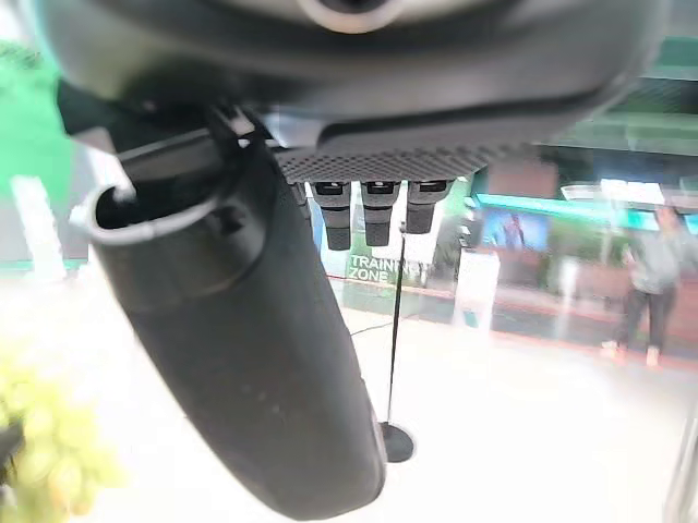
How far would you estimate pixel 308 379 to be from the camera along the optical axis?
0.241 ft

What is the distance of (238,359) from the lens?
0.066m

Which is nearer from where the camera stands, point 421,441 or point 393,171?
point 393,171

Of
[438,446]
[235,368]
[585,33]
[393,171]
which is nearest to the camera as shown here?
[585,33]

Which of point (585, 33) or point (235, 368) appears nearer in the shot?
point (585, 33)

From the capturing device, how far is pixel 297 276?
0.222 ft

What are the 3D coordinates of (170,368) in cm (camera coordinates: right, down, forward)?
(-3.6, 2.0, 6.6)

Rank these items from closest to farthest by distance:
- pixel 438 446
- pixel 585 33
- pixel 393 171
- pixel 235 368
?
pixel 585 33 → pixel 235 368 → pixel 393 171 → pixel 438 446

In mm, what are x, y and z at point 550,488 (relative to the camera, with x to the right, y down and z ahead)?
(793, 870, 1300)

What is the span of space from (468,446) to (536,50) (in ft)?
5.864

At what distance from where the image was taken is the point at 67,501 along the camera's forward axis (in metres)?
0.155

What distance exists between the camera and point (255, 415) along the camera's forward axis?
0.244 ft

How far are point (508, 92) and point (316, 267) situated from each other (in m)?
0.048

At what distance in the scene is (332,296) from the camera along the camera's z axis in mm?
80

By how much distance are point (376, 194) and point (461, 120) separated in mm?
98

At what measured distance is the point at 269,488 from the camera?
0.296 feet

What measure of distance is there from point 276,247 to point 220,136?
0.021 metres

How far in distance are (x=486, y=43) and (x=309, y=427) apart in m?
0.083

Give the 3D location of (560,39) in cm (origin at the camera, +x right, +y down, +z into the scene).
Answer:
(2.7, -3.0, 4.3)

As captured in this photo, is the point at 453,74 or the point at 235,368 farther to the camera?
the point at 235,368

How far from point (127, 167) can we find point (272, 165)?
24mm

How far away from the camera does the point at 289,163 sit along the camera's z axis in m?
0.085

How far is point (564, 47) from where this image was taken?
0.142ft
